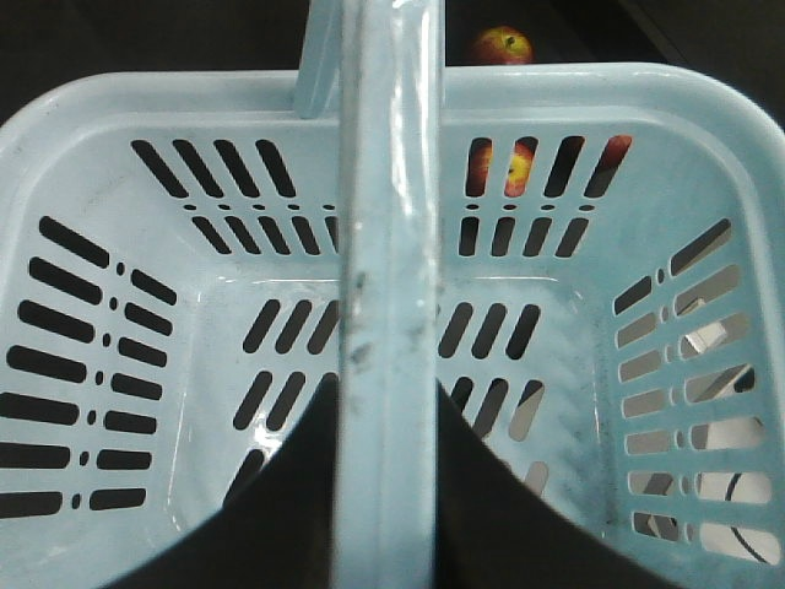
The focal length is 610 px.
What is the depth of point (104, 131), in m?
0.230
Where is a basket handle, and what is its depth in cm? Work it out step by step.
Pixel: (390, 61)
Opposite edges: (341, 293), (435, 295)
Apparent size = sqrt((435 - 341)^2 + (295 - 293)^2) = 94 px
Real size ≈ 1.3 cm
Distance from the camera = focal length * real size / apparent size = 610 * 1.3 / 94 = 8.4 cm
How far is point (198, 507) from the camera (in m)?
0.308
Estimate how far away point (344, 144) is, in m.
0.090
